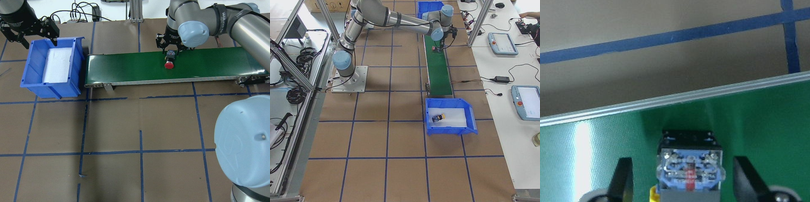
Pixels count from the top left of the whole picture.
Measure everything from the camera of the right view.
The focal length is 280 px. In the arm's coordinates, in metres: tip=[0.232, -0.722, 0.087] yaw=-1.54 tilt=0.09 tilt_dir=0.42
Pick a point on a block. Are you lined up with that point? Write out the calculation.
Block: at (690, 172)
Where the gripper would land: (681, 169)
Gap right in the picture: about 0.005 m
Gap up in the picture: about -0.002 m
Picture right, in the arm's axes = (cos(yaw), sin(yaw)) = (cos(-1.54), sin(-1.54)) = (0.031, -1.000)
Picture up, in the arm's axes = (-sin(yaw), cos(yaw)) = (1.000, 0.031)
Move = gap right * picture right + gap up * picture up = 0.005 * (0.031, -1.000) + (-0.002) * (1.000, 0.031) = (-0.002, -0.005) m
Goal = tip + move = (0.232, -0.722) + (-0.002, -0.005) = (0.230, -0.727) m
Distance to move = sqrt((-0.002)^2 + (-0.005)^2) = 0.005 m
Lined up (within 0.02 m)? 0.005 < 0.02, so yes
